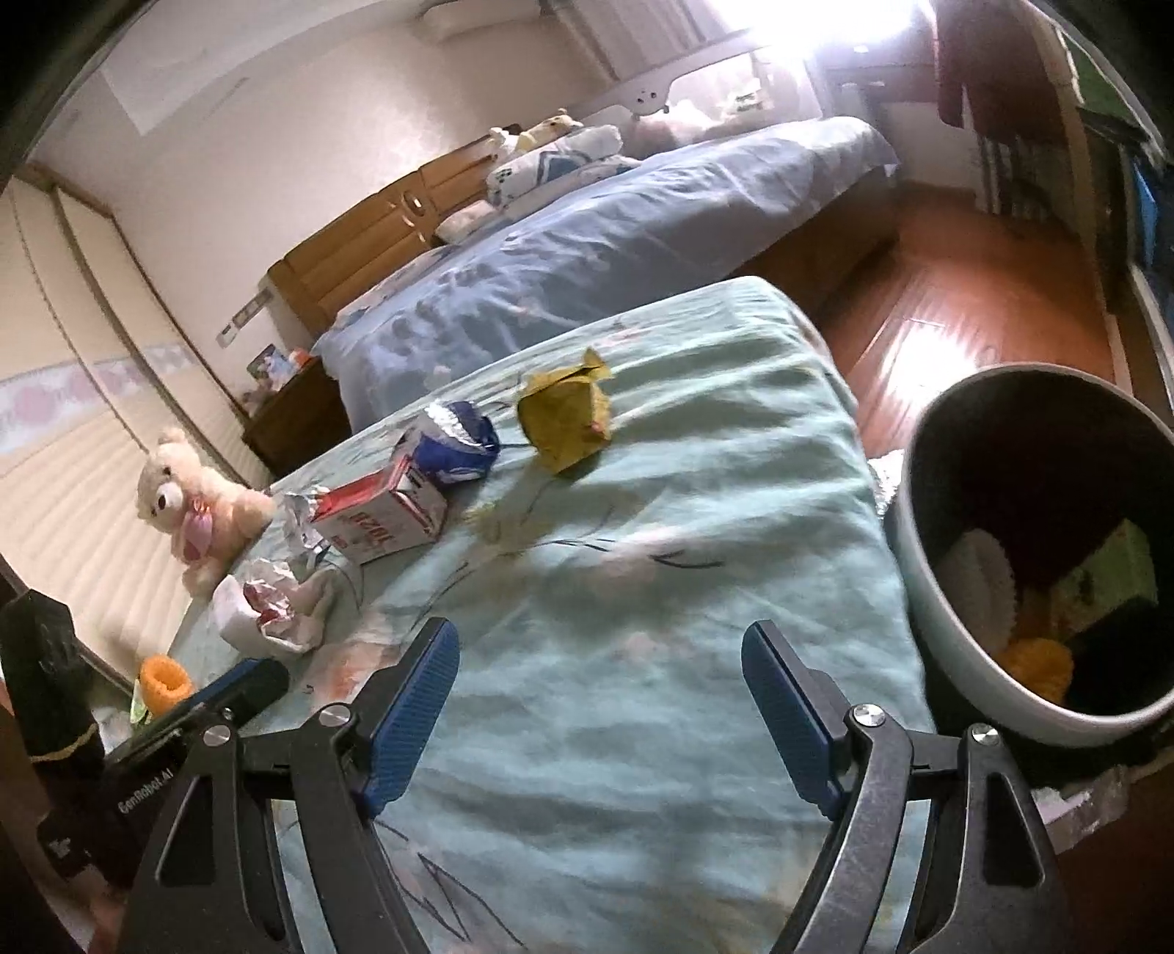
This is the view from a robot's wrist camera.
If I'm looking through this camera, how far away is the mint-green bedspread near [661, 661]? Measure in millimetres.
Estimated at 148 millimetres.
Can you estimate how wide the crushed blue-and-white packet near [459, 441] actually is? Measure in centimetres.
5.5 centimetres, roughly.
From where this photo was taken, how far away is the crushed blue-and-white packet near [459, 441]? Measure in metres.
It's 0.260 metres away.
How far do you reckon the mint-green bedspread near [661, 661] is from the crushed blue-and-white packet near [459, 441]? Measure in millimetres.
approx 178 millimetres
